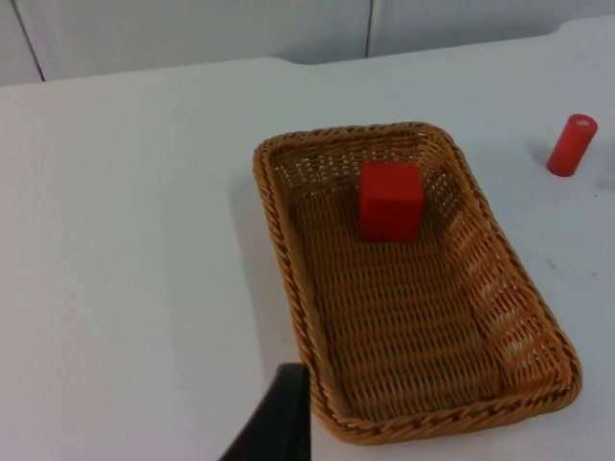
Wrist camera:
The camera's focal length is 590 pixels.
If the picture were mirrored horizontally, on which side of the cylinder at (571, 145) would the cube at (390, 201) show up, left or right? Right.
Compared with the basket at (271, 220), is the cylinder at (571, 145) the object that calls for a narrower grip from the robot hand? Yes.
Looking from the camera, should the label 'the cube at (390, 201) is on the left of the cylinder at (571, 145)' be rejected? No.
